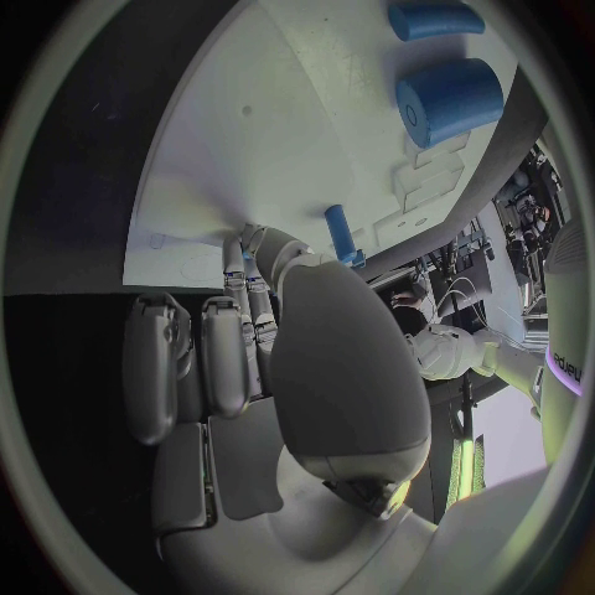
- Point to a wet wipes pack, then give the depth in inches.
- I can't spot any wet wipes pack.
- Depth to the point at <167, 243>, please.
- 4.9 inches
